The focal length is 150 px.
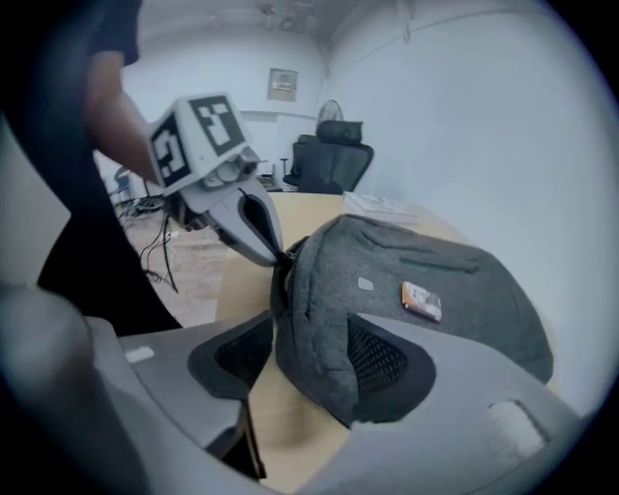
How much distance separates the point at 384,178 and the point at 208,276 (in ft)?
5.267

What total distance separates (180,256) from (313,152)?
1.468 metres

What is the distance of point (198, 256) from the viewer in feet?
3.783

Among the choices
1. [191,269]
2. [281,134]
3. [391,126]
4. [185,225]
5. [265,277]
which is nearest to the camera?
[185,225]

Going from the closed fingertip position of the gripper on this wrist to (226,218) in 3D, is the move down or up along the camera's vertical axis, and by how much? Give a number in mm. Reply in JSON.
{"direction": "up", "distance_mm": 78}

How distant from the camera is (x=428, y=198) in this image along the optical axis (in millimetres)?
720

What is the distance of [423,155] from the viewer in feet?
2.267

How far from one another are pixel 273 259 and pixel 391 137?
1282mm

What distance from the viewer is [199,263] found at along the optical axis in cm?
109.5

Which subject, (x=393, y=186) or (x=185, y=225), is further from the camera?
(x=393, y=186)

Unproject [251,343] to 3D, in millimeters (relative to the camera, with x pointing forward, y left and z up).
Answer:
(73, 33, -59)

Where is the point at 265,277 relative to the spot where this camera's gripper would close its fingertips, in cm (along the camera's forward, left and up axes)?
(11.1, 6.0, -0.1)

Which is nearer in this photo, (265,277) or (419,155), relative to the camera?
(265,277)

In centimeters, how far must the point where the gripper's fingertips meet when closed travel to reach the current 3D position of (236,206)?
12.4

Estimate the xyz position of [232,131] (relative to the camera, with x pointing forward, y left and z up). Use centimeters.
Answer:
(10.7, 7.1, 10.5)

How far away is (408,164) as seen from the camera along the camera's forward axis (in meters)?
0.810

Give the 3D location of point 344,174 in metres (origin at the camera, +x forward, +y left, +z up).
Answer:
(0.823, -0.217, 0.417)

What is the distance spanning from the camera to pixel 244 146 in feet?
0.404

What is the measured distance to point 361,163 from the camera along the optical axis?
753 mm

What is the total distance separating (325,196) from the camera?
56.2 cm

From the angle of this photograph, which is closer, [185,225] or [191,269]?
[185,225]

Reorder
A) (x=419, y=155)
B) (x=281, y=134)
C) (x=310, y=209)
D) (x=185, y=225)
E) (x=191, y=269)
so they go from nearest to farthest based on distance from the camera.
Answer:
1. (x=185, y=225)
2. (x=310, y=209)
3. (x=419, y=155)
4. (x=191, y=269)
5. (x=281, y=134)

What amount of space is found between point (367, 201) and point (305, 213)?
0.745 ft

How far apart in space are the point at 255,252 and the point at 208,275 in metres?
1.163

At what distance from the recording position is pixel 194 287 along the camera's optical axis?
91.3 cm

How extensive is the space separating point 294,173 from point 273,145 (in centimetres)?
62.1

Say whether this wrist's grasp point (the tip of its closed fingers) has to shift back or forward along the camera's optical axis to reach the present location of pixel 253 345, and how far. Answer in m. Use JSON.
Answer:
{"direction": "back", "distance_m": 0.032}
